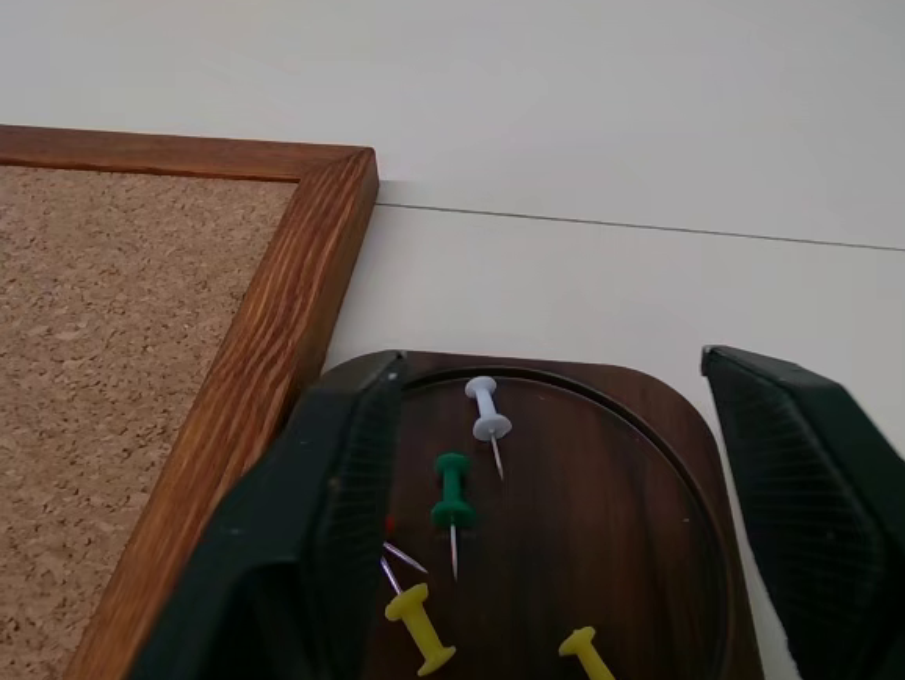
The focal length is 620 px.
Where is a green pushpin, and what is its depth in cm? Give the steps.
Pixel: (454, 513)
Endpoints: (454, 453), (454, 578)
Size in pixels = 578 − 453 = 125 px
Actual size ≈ 2.4 cm
Distance from the camera = focal length × actual size / size in pixels = 620 × 2.4 / 125 = 11.9 cm
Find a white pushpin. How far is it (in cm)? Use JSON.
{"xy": [492, 426], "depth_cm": 13.2}
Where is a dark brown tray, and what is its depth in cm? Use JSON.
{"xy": [603, 531], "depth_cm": 12.1}
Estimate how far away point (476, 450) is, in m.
0.132
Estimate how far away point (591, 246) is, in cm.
18.9
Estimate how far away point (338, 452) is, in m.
0.067
